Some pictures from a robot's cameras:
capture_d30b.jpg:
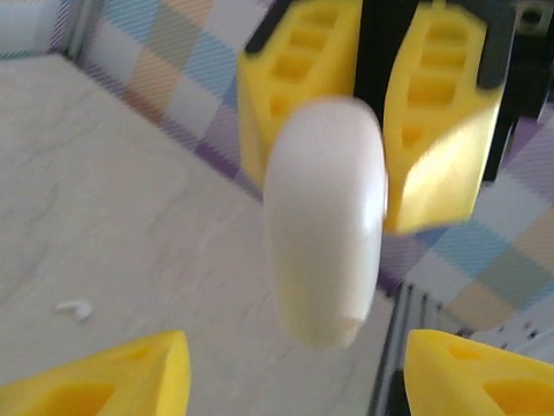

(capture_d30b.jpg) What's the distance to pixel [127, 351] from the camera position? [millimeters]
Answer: roughly 75 mm
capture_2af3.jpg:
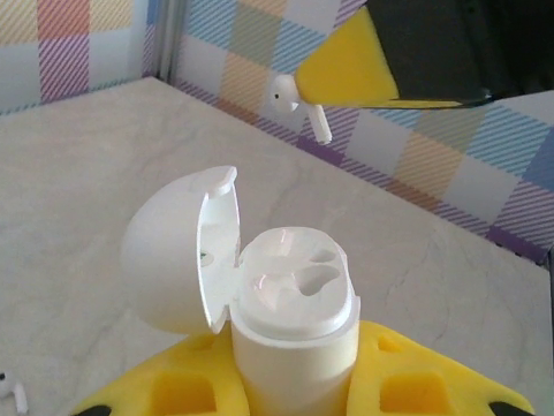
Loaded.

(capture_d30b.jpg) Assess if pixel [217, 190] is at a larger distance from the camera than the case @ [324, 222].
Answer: yes
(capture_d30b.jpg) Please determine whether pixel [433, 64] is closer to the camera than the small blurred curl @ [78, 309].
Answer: yes
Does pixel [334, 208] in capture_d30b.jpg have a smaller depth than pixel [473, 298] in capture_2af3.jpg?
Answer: yes
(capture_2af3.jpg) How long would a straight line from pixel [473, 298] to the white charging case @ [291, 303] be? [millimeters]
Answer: roughly 509 mm
